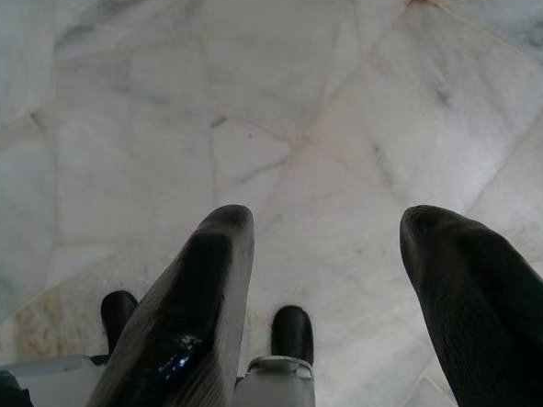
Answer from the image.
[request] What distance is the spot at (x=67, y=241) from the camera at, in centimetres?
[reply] Maybe 70.3 cm.
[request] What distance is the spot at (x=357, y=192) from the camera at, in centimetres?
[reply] Maybe 67.7 cm.
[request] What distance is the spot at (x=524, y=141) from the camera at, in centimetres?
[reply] Maybe 68.4 cm.
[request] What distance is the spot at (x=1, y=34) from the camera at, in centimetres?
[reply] Maybe 83.1 cm.
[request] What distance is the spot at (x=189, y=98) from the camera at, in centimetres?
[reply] Maybe 72.3 cm.
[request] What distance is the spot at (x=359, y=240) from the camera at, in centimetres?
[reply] Maybe 66.4 cm.
